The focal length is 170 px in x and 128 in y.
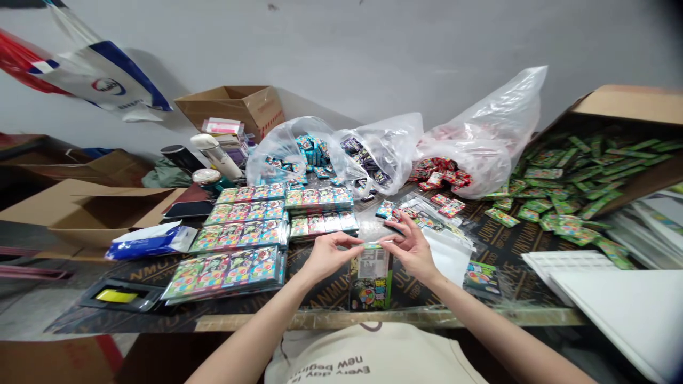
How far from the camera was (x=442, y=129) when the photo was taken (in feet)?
2.39

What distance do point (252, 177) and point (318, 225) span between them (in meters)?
0.35

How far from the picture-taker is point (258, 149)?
534 mm

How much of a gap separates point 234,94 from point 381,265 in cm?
126.3

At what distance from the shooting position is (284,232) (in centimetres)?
42.4

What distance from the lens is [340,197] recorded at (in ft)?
1.64

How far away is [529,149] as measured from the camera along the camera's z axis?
611mm

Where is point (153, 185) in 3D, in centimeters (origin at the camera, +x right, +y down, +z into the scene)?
(-143.5, -5.0, 125.1)

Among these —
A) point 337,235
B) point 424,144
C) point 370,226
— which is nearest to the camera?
point 337,235

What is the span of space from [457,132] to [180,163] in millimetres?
1025

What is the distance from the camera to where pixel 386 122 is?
2.082 feet

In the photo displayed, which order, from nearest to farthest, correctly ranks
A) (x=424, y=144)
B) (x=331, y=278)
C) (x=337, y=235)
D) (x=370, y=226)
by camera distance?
1. (x=337, y=235)
2. (x=331, y=278)
3. (x=370, y=226)
4. (x=424, y=144)

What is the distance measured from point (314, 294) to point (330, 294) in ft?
0.12

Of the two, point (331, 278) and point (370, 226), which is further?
point (370, 226)

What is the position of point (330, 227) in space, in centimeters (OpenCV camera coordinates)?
(-4.3, 13.8, 47.7)

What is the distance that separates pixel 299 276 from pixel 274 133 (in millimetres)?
514

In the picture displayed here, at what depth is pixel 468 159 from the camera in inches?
20.29

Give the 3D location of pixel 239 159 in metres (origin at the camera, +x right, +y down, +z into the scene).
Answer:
(-0.451, -0.177, 0.714)

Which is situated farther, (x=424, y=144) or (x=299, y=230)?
(x=424, y=144)

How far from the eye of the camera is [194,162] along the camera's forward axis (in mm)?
583

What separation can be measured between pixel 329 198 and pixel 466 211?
0.50 m

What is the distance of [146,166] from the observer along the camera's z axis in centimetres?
133.7
